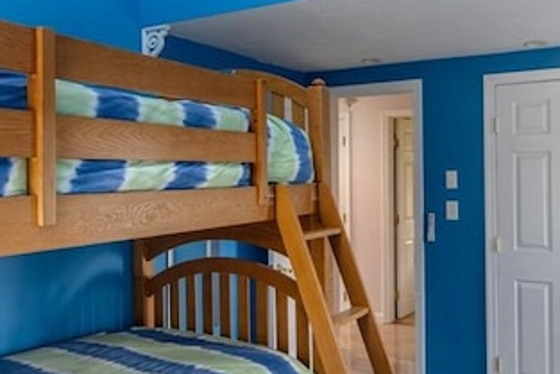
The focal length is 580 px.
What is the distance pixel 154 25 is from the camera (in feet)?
9.32

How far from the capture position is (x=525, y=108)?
3196 millimetres

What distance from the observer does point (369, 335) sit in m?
2.24

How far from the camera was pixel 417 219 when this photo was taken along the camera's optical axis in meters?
3.59

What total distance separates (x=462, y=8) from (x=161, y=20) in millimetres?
1403

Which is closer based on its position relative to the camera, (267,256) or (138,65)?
(138,65)

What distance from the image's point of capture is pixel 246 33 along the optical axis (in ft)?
9.56

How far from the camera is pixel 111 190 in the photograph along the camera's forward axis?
151 centimetres

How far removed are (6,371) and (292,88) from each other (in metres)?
1.45

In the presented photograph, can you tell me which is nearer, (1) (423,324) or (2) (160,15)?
(2) (160,15)

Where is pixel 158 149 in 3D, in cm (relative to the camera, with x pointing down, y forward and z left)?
(-10, 158, 31)

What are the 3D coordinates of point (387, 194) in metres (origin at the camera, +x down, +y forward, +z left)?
(0.06, 5.15, -0.98)

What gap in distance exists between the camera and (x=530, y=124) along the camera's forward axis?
10.4 ft

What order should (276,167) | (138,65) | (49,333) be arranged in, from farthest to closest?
(49,333) → (276,167) → (138,65)

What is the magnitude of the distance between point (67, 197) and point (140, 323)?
1.64 metres

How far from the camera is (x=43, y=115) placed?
1309mm

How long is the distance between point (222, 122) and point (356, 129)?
3523mm

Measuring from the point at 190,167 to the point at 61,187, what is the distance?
378 millimetres

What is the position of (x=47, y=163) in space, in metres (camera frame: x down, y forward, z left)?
(-0.05, 1.33, 0.49)

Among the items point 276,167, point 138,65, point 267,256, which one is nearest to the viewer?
point 138,65

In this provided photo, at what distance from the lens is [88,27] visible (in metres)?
2.69

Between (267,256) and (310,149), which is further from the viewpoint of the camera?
(267,256)

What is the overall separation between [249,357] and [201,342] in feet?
1.14
